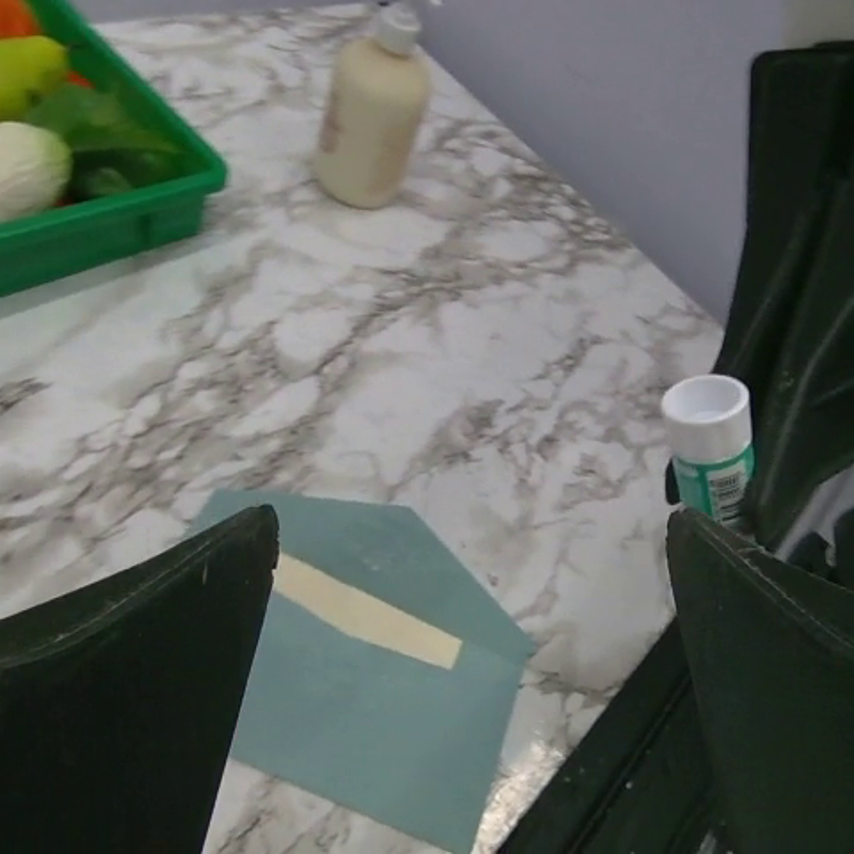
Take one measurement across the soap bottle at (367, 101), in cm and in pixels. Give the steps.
Real size: about 7.4 cm
Opposite edges: (331, 89), (422, 119)
Size in the image = sqrt((422 - 331)^2 + (119 - 89)^2) = 96 px
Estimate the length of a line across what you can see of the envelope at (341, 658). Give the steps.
Real size: about 17.2 cm
Opposite edges: (301, 787), (390, 506)
Size in the image = sqrt((390 - 301)^2 + (787 - 506)^2) = 295 px
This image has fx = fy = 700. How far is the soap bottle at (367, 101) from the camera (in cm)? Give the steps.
Depth = focal length * real size / size in the image = 700 * 7.4 / 96 = 54.0 cm
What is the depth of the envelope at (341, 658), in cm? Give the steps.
Depth = focal length * real size / size in the image = 700 * 17.2 / 295 = 40.8 cm
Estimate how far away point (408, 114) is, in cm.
54.9
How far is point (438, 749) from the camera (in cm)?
39.2
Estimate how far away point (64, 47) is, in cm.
48.7
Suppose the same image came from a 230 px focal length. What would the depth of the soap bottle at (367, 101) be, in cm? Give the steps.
Depth = focal length * real size / size in the image = 230 * 7.4 / 96 = 17.7 cm
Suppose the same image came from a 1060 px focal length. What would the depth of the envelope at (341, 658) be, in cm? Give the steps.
Depth = focal length * real size / size in the image = 1060 * 17.2 / 295 = 61.8 cm
